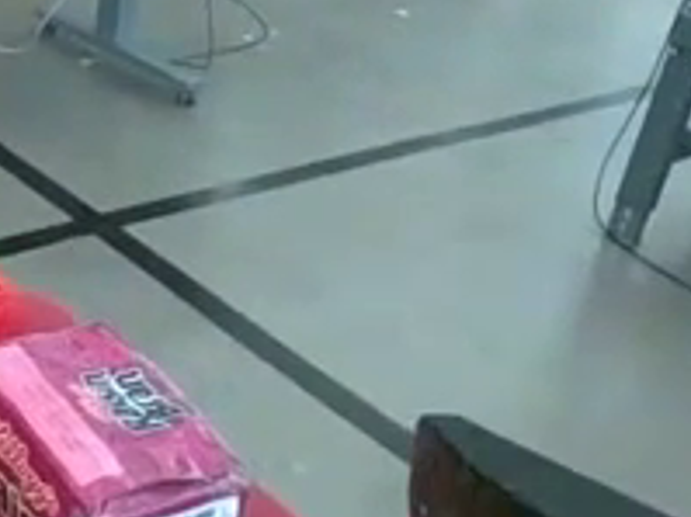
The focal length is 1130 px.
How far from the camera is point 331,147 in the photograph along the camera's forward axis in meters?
2.959

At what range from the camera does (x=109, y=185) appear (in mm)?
2540

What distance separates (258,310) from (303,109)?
43.82 inches

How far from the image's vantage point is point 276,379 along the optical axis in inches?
78.65

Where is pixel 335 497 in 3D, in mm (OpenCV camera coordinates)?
(-23, 364, 1747)

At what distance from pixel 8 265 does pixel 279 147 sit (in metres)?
0.944

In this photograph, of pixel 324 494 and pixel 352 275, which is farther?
pixel 352 275

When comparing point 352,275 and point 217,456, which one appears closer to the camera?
point 217,456

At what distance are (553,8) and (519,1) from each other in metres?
0.128

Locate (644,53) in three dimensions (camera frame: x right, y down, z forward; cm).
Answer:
(97.3, -69.5, 415.3)

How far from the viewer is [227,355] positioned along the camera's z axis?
203.1 centimetres

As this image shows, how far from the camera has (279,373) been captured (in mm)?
2022

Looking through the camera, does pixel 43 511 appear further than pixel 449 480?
Yes

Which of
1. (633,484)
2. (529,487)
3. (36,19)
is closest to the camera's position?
(529,487)

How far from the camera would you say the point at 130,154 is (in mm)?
2694

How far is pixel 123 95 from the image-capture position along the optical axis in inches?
118.92

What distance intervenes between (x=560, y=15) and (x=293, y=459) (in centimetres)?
303.6

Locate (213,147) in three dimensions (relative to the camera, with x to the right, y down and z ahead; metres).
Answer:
(-0.337, -0.278, 2.824)

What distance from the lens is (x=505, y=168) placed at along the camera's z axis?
3048mm

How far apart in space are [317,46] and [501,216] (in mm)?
1130

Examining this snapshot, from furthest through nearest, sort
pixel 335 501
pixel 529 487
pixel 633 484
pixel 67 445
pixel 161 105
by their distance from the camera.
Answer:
pixel 161 105, pixel 633 484, pixel 335 501, pixel 67 445, pixel 529 487

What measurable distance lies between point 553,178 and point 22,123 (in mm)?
1349

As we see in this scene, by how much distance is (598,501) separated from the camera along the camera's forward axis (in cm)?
9.0
